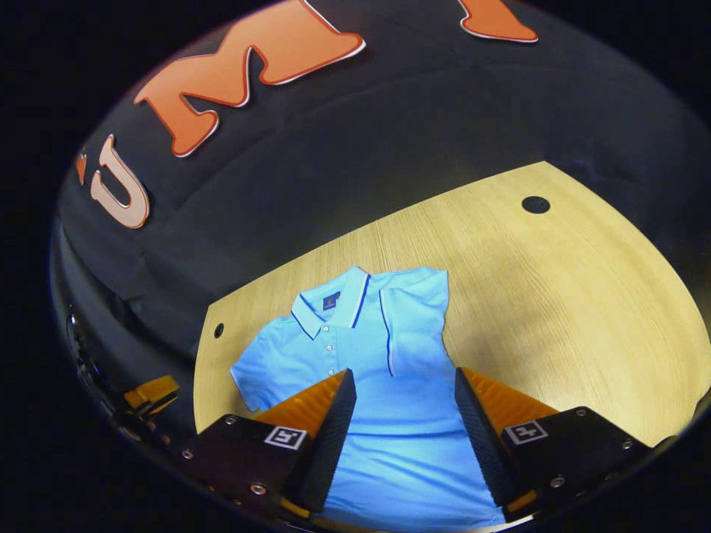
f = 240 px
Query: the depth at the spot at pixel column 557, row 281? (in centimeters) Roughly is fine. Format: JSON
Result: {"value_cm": 23}
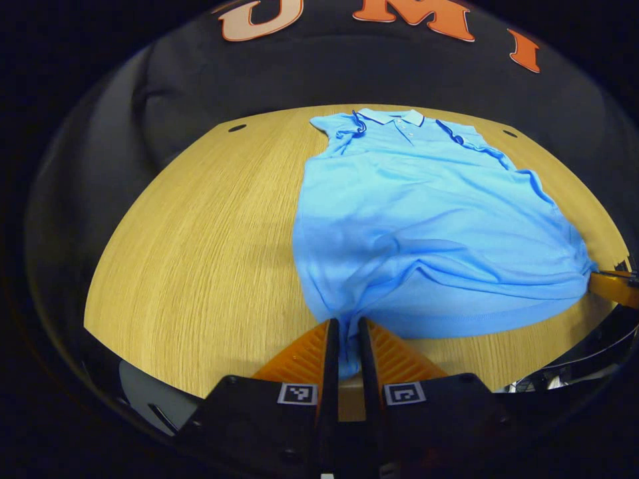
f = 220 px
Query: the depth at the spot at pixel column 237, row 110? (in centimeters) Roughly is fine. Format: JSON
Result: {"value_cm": 58}
